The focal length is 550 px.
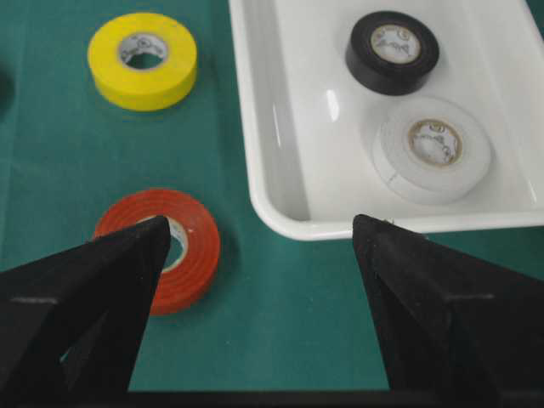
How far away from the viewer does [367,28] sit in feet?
1.349

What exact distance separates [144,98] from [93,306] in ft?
0.956

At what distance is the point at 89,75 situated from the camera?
0.395 m

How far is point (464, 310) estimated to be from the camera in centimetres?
8.6

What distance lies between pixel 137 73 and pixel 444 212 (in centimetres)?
23.0

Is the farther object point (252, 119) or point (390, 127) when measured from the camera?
point (390, 127)

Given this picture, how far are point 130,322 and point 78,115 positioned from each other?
0.285m

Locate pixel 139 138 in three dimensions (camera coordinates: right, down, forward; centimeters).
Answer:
(-8.7, -5.1, 37.6)

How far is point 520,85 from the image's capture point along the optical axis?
40.4 centimetres

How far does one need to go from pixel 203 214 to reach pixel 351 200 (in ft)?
0.331

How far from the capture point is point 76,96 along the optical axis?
0.386 m

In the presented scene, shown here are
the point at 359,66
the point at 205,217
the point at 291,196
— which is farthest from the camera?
the point at 359,66

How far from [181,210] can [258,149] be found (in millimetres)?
60

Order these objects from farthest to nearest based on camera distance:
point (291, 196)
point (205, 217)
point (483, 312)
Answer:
point (291, 196) → point (205, 217) → point (483, 312)

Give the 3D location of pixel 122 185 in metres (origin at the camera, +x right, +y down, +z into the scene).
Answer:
(-0.094, -0.018, 0.359)

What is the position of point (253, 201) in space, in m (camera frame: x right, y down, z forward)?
(-0.008, -0.006, 0.318)

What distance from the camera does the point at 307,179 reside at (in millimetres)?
372

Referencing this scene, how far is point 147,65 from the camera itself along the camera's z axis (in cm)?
40.4

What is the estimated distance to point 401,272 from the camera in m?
0.112

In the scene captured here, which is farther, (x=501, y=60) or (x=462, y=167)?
(x=501, y=60)

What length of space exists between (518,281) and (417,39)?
353mm

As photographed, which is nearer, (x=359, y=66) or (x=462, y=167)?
(x=462, y=167)

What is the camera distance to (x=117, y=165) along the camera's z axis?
0.365m
